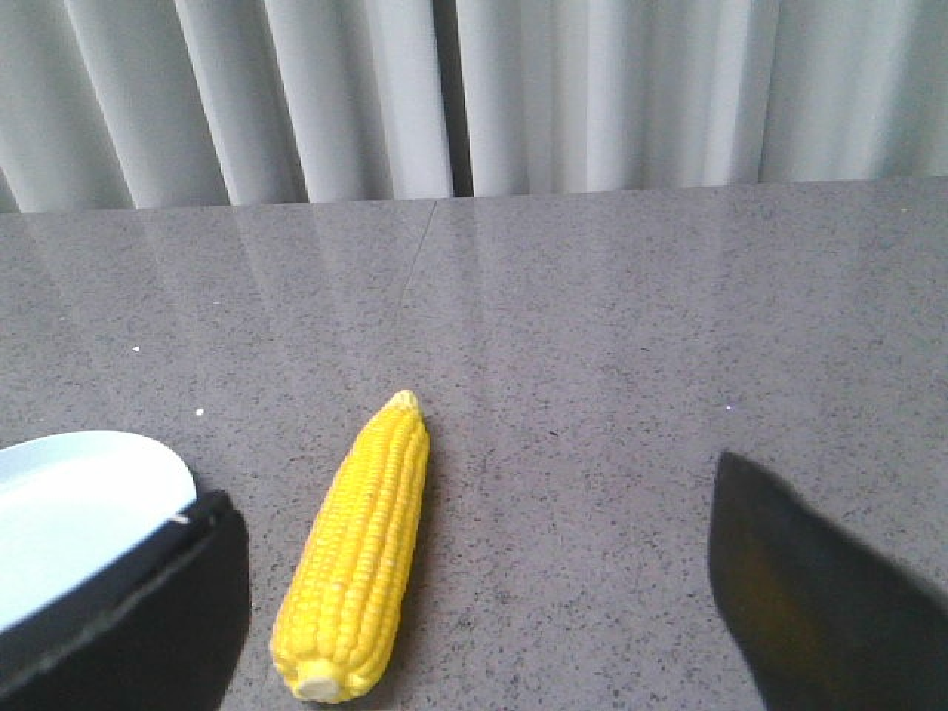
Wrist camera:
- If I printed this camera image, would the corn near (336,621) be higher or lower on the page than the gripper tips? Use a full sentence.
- The corn near (336,621) is lower in the camera image.
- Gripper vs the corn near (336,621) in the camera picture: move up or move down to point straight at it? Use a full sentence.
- From the wrist cam's viewpoint, getting the tool on the corn means going down.
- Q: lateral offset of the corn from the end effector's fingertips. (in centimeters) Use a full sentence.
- Compared with the fingertips, the corn sits off to the side by 5.6cm to the left.
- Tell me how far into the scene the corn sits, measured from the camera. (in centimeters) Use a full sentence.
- The z-distance from the camera to the corn is 28.7cm.
